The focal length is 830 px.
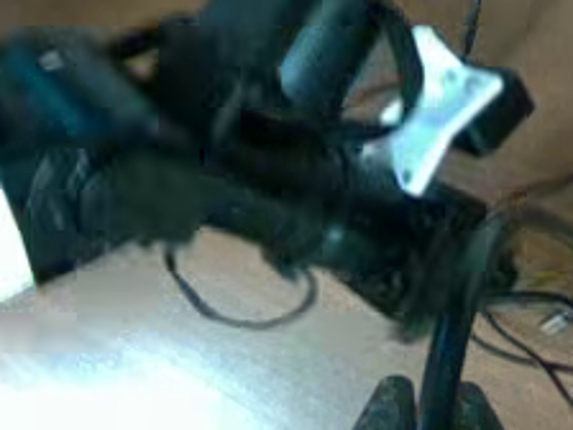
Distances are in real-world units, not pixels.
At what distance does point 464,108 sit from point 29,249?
20.2cm

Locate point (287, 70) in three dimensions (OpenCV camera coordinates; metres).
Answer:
(0.001, -0.055, 0.319)

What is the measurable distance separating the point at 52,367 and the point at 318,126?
412 mm

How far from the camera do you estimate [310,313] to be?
1.795ft

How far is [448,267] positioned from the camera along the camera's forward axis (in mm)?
370

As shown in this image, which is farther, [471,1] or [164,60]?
[471,1]

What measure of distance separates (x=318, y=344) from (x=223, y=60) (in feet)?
0.866

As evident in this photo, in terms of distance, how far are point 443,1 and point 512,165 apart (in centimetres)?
12.6

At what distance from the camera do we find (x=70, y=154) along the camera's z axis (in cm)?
27.2

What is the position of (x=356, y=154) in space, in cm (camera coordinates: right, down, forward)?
(3.3, -2.7, 37.8)

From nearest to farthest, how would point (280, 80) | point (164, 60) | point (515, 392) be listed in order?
point (280, 80), point (164, 60), point (515, 392)

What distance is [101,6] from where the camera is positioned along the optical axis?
2.409 ft

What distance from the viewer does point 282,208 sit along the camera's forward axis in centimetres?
34.9

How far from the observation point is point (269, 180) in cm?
34.1

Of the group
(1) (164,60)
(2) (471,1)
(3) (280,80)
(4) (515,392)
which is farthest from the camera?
(2) (471,1)

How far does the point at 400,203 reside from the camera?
0.386m

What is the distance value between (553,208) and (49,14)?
1.675ft

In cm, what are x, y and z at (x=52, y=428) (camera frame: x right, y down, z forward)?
(-16.4, 15.2, 66.3)

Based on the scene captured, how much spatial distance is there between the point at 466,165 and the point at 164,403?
0.266m

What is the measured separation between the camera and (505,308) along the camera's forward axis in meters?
0.467

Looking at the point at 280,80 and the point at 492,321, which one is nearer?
the point at 280,80

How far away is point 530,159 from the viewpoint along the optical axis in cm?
47.4

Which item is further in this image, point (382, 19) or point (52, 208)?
point (382, 19)
